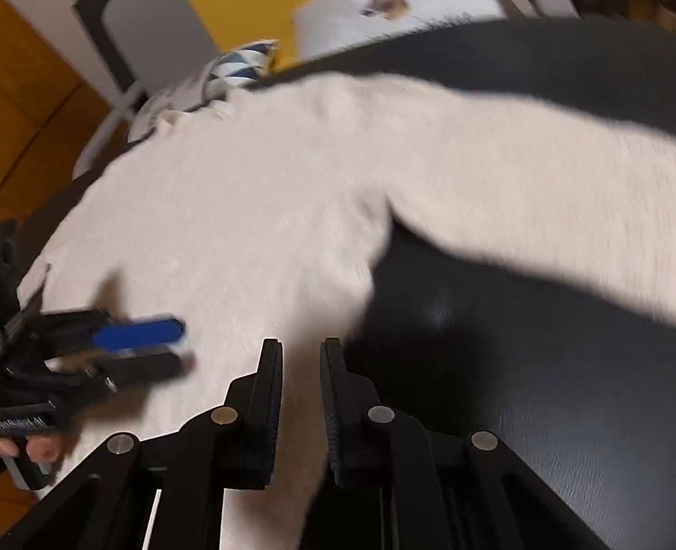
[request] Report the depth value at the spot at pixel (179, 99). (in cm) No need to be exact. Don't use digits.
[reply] seventy-three centimetres
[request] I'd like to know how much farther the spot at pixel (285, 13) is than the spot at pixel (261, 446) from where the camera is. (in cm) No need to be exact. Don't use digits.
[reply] sixty-five centimetres
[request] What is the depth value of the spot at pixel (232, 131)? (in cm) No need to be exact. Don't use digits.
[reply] thirty centimetres
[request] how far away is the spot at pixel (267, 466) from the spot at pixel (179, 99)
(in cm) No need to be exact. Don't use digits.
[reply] ninety-two centimetres
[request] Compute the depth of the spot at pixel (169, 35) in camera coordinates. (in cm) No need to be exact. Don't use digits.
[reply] seventy-nine centimetres
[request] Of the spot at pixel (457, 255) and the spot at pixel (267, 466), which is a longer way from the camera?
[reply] the spot at pixel (457, 255)
